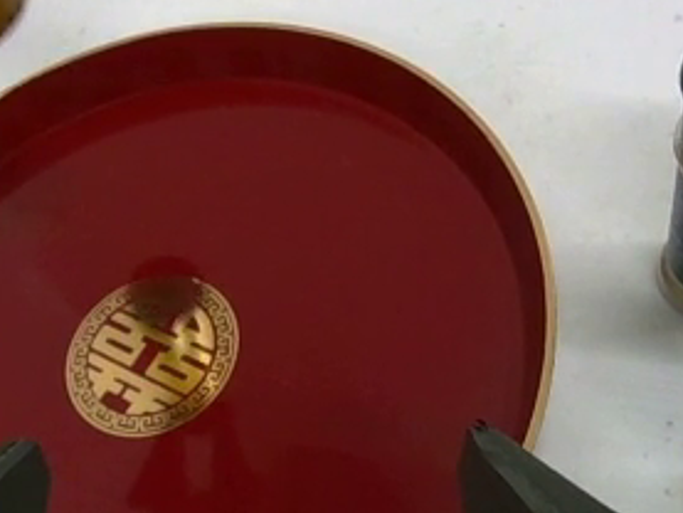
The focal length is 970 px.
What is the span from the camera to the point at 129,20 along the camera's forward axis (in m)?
0.484

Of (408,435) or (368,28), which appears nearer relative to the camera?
(408,435)

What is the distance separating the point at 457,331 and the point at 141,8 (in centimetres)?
25.0

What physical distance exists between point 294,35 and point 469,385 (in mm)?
173

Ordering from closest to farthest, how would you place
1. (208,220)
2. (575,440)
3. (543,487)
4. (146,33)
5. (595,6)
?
1. (543,487)
2. (575,440)
3. (208,220)
4. (595,6)
5. (146,33)

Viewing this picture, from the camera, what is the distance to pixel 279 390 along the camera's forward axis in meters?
0.346

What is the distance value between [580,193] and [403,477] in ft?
0.428

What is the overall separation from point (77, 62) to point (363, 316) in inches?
7.24

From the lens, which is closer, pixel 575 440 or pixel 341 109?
pixel 575 440

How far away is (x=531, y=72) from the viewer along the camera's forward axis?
0.411m

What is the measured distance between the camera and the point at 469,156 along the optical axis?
14.79 inches

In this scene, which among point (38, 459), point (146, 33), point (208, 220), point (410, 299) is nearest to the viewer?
point (38, 459)

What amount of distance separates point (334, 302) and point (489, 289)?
57 millimetres

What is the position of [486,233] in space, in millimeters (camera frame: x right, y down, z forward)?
(53, -8, 365)

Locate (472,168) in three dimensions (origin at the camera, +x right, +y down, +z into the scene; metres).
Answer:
(0.049, -0.033, 0.376)

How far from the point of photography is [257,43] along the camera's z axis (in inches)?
16.77

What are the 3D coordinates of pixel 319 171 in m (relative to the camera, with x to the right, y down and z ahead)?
(-0.009, -0.034, 0.400)

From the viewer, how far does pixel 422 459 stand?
320 millimetres

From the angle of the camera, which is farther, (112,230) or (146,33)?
(146,33)

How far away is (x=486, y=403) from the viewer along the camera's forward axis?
1.070 ft

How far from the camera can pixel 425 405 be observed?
0.331 metres

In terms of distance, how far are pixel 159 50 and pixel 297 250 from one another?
0.403 ft

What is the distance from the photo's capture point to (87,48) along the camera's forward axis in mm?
480
